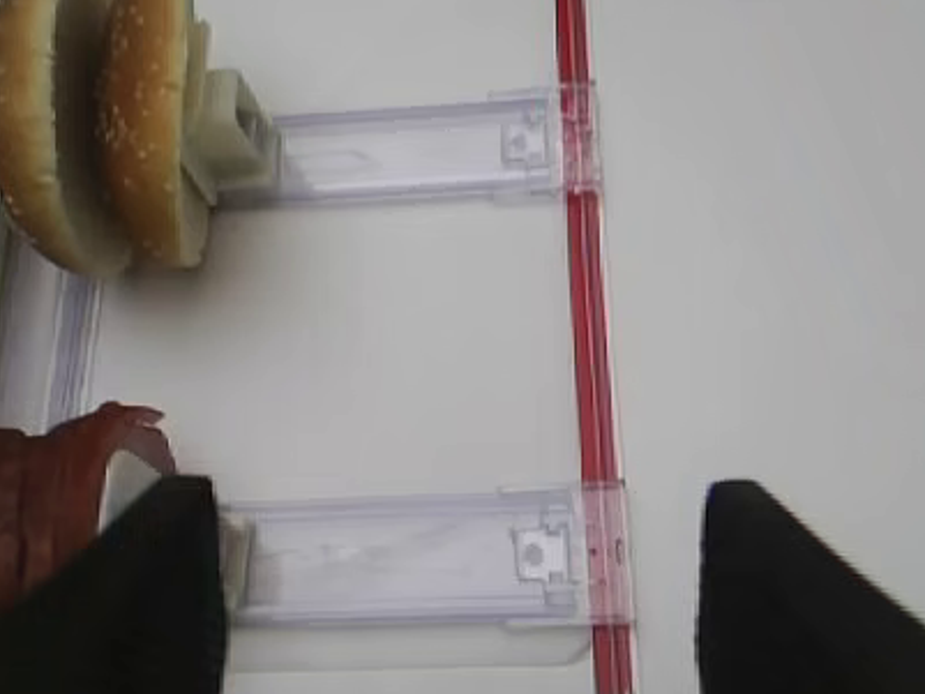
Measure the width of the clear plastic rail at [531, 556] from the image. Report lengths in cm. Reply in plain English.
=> It's about 3.5 cm across.
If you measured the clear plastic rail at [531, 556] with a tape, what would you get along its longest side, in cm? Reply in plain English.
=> Roughly 11.1 cm.
